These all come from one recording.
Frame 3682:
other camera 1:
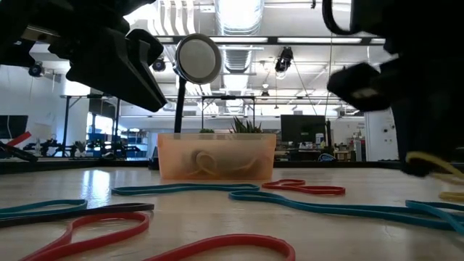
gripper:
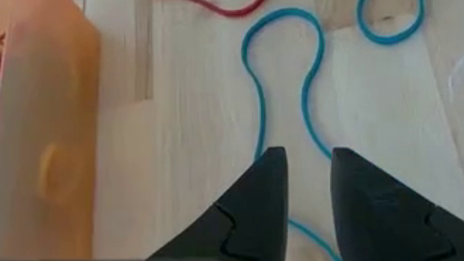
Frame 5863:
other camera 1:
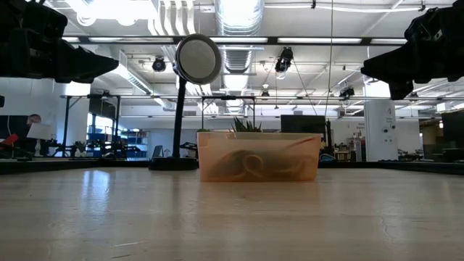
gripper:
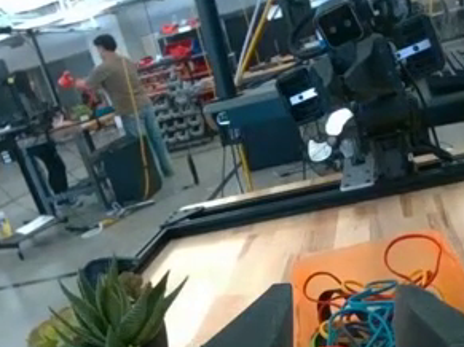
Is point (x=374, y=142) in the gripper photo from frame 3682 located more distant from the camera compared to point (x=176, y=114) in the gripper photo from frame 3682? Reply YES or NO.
NO.

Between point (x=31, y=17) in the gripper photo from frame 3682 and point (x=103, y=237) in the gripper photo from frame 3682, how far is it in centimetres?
10.3

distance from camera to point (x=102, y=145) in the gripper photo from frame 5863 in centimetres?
362.6

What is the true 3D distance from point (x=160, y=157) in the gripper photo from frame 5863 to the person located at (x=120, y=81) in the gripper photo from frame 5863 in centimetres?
54.0

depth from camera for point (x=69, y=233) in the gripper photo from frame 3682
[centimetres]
20.4

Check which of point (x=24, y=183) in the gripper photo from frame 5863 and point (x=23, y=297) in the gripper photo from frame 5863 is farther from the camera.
point (x=24, y=183) in the gripper photo from frame 5863

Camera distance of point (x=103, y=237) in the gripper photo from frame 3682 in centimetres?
21.8

